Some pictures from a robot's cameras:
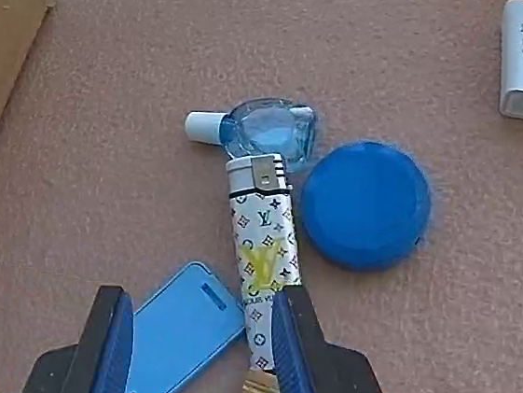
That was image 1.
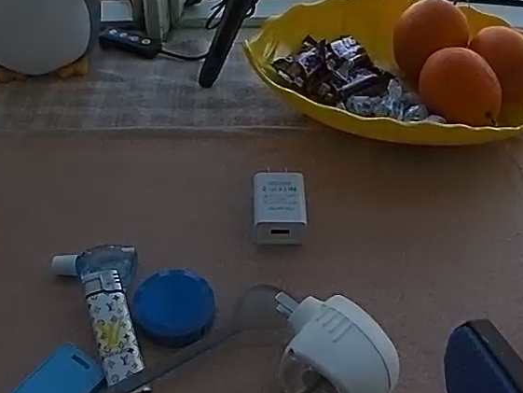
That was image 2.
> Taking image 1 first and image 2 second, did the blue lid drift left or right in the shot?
Left
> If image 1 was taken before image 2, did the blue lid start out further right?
Yes
